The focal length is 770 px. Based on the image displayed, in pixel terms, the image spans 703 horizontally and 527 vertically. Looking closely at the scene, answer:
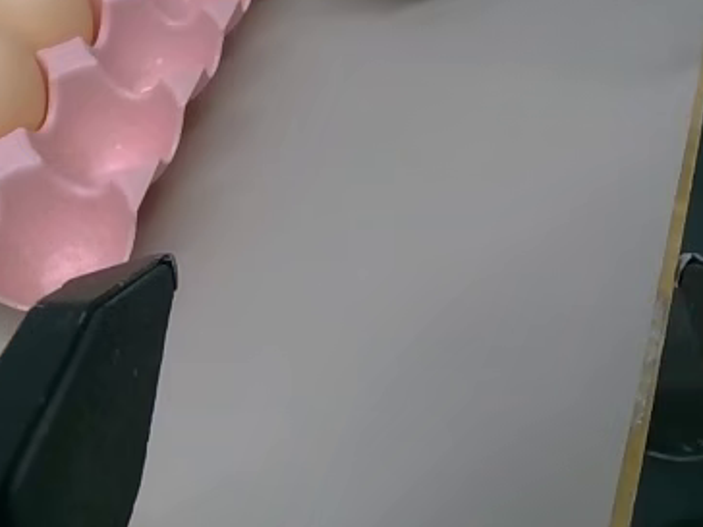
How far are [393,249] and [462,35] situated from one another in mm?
126

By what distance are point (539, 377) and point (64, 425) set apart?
0.186m

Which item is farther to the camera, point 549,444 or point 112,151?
point 112,151

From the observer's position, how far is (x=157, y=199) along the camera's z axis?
266 mm

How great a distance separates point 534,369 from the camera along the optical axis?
0.764 ft

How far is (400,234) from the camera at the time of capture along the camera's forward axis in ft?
0.854

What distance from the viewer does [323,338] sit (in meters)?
0.233

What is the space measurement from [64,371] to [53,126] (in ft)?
0.666

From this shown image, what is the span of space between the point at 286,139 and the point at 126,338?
0.211m

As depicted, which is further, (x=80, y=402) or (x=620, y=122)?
(x=620, y=122)

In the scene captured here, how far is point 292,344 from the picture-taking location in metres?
0.231

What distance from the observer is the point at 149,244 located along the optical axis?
0.254 meters

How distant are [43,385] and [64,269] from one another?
0.587 feet

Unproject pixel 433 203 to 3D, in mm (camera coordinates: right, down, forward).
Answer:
(29, -21, 270)

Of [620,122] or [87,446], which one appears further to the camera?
[620,122]

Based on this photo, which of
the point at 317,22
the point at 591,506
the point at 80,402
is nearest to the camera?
the point at 80,402

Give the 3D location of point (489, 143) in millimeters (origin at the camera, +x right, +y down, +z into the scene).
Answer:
(53, -46, 291)

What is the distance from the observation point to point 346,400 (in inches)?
8.68

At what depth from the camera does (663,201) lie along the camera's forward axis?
27.9cm

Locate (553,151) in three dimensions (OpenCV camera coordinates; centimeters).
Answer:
(7.8, -4.3, 29.1)

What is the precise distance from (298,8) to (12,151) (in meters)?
0.155

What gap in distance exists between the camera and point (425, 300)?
0.803ft

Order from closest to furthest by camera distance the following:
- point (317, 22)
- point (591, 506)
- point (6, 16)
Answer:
point (591, 506) < point (6, 16) < point (317, 22)
